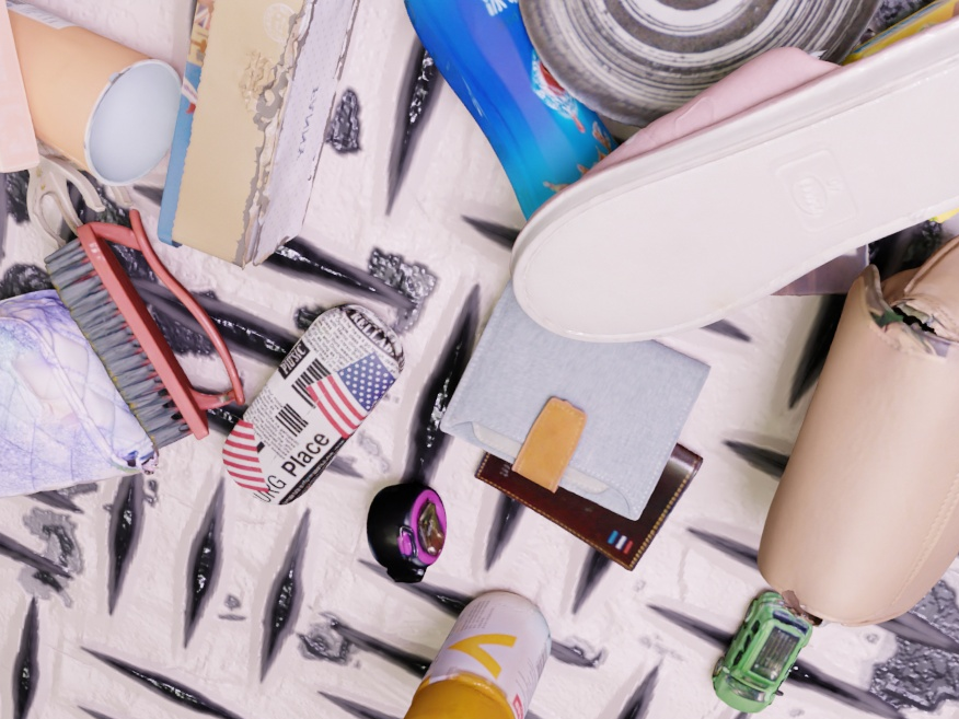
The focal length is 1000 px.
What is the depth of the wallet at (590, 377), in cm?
58.5
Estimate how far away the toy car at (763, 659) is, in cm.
64.5
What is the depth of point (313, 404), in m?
0.624
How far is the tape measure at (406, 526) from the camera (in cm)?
65.5
